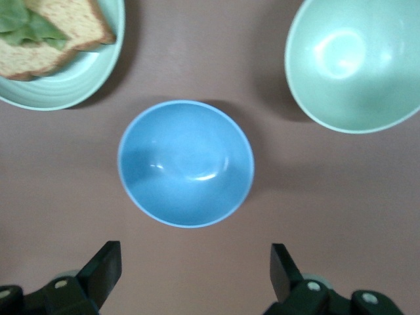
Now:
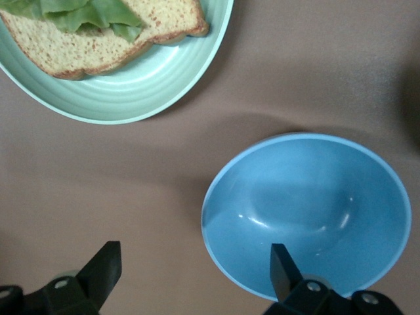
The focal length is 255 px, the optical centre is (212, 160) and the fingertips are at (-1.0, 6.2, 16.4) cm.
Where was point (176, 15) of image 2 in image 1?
[88, 30]
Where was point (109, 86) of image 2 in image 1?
[52, 83]
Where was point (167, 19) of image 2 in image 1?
[83, 33]
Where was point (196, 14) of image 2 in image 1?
[102, 29]
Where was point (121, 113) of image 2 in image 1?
[61, 102]
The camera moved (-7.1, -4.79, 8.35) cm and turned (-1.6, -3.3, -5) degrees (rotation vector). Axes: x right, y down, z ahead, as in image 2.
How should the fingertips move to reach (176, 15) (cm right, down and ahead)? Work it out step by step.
In image 1: (88, 30)
Lens distortion: small
With the camera's turn undone = (88, 30) rotated by (1.6, 3.3, 5) degrees = (116, 15)
Parallax in x = 116 − 176 = -60 px
Pixels from centre = 116 − 212 = -96 px
Depth = (focal length × move right − pixels from centre × move ahead) / parallax = (255 × (-7.1) − (-96) × 8.35) / (-60) = (-1810.5 − (-801.6)) / (-60) = -1008.9 / (-60) = 16.8 cm
Right of the camera = (x − centre x) × depth / focal length = (176 − 212) × 16.8 / 255 = -2.4 cm
Down from the camera = (y − centre y) × depth / focal length = (15 − 160) × 16.8 / 255 = -9.6 cm
Offset = (right, down, depth) − fingertips = (-2.4, -9.6, 16.8) − (-1.0, 6.2, 16.4) = (-1.4, -15.8, 0.4) cm
Would the fingertips close on that exact spot? no
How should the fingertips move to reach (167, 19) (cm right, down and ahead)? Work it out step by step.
In image 1: (83, 33)
Lens distortion: small
With the camera's turn undone = (83, 33) rotated by (1.6, 3.3, 5) degrees = (111, 17)
Parallax in x = 111 − 167 = -56 px
Pixels from centre = 111 − 212 = -101 px
Depth = (focal length × move right − pixels from centre × move ahead) / parallax = (255 × (-7.1) − (-101) × 8.35) / (-56) = (-1810.5 − (-843.35)) / (-56) = -967.15 / (-56) = 17.3 cm
Right of the camera = (x − centre x) × depth / focal length = (167 − 212) × 17.3 / 255 = -3.1 cm
Down from the camera = (y − centre y) × depth / focal length = (19 − 160) × 17.3 / 255 = -9.6 cm
Offset = (right, down, depth) − fingertips = (-3.1, -9.6, 17.3) − (-1.0, 6.2, 16.4) = (-2.1, -15.8, 0.9) cm
Would the fingertips close on that exact spot? no
